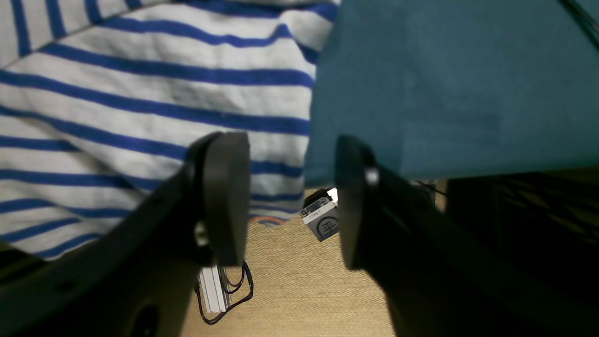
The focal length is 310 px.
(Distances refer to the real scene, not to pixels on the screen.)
Measured point to point, point (500, 17) and point (472, 35) are 13 mm apart.
Of point (232, 335) and point (291, 125), the camera is closer to point (291, 125).
The distance between the lens and point (472, 35) is 135 mm.
From where the picture was taken, point (500, 17) is about 133 mm away.
The camera depth at point (11, 128) is 146 mm.
From the look of it, point (290, 178) is 137 mm from the camera.
The actual distance between point (290, 178) and point (232, 335) is close to 1017 mm.
The depth of point (43, 70) is 142 mm.
